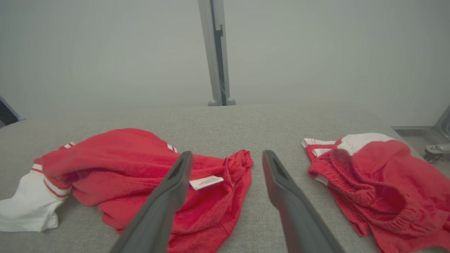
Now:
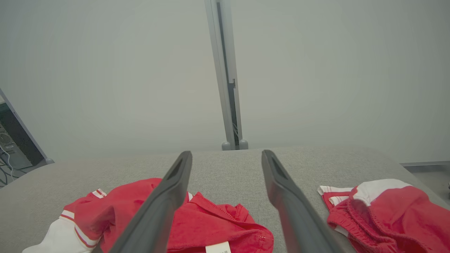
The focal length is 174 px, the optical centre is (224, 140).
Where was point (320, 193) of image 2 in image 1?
[304, 146]
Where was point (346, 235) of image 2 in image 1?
[325, 184]
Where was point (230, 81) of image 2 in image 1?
[217, 28]
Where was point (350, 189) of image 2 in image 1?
[334, 141]
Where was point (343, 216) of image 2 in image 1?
[325, 166]
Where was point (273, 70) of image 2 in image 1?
[266, 17]
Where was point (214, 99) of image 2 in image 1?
[199, 51]
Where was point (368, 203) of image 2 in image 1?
[351, 153]
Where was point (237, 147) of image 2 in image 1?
[223, 104]
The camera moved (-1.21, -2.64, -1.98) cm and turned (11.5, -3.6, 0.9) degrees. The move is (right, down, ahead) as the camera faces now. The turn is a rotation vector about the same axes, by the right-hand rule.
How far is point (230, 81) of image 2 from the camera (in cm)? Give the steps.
Same point in image 1: (217, 28)
Lens distortion: small
Corrected for the turn = (217, 28) rotated by (-11.5, 3.6, -0.9) degrees = (227, 72)
Shift in y = 72 − 81 = -9 px, too small to triangulate
Depth ≈ 65.3 cm
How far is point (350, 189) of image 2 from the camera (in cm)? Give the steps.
Same point in image 1: (334, 141)
Lens distortion: small
Corrected for the turn = (334, 141) rotated by (-11.5, 3.6, -0.9) degrees = (353, 175)
Shift in y = 175 − 189 = -14 px
Pixels from centre = 175 − 140 = 35 px
Depth = (focal length × move down − pixels from centre × move ahead) ÷ shift = (174 × (-2.64) − 35 × (-1.98)) ÷ (-14) = (-459.36 − (-69.3)) ÷ (-14) = -390.06 ÷ (-14) = 27.9 cm
